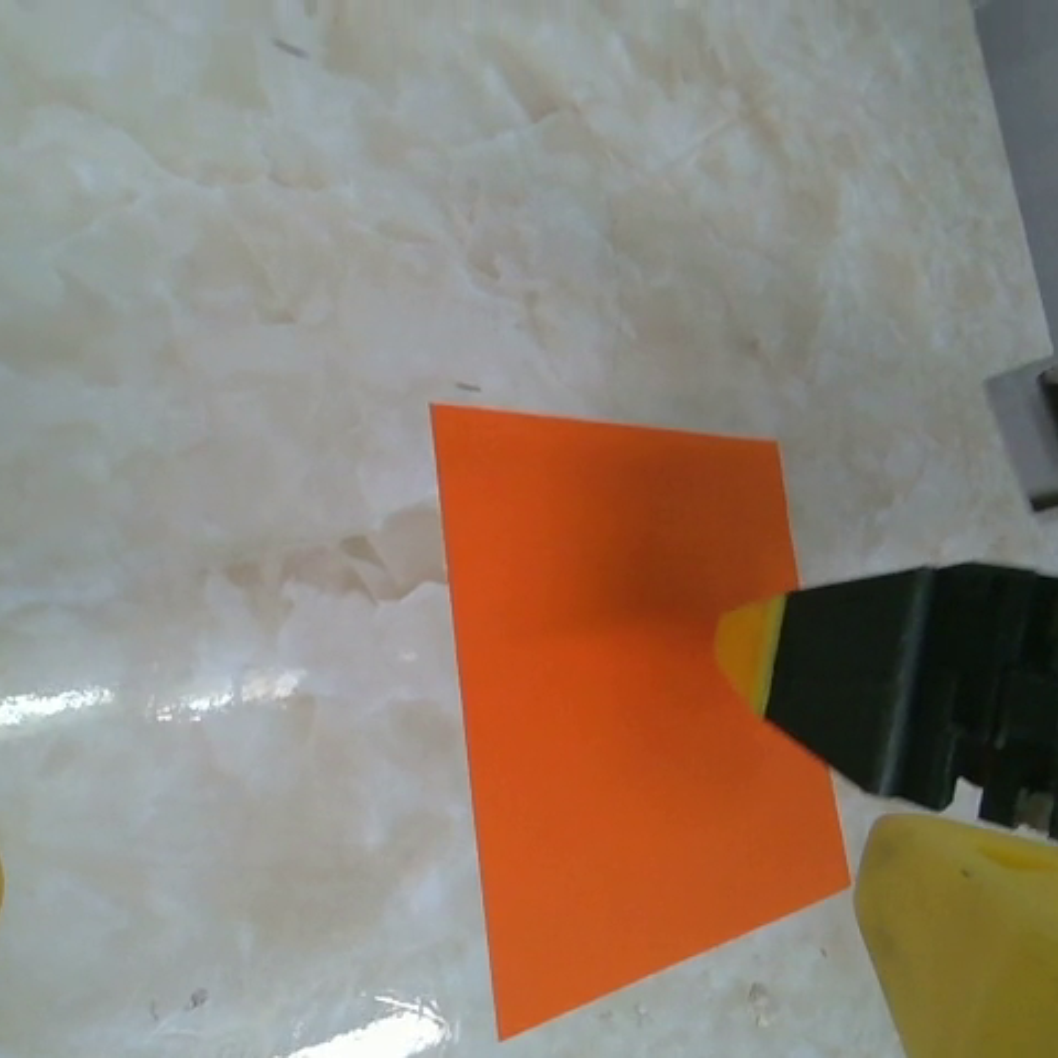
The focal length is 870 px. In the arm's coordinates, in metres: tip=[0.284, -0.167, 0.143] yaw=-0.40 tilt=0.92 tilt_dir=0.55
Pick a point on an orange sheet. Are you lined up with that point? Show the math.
Orange sheet: at (649, 821)
Spot straight below the gripper: (72, 800)
Error right in the picture ≈ 0.190 m
Error up in the picture ≈ -0.011 m
Picture right, in the arm's axes = (cos(yaw), sin(yaw)) = (cos(-0.40), sin(-0.40)) = (0.921, -0.389)
Picture up, in the arm's axes = (-sin(yaw), cos(yaw)) = (0.389, 0.921)
Move = error right × picture right + error up × picture up = 0.190 × (0.921, -0.389) + (-0.011) × (0.389, 0.921) = (0.171, -0.084) m
Target = tip + move = (0.284, -0.167) + (0.171, -0.084) = (0.455, -0.251) m
Distance to move = √(0.171² + (-0.084)²) = 0.191 m
Lined up (within 0.02 m)? 0.191 ≥ 0.02, so no
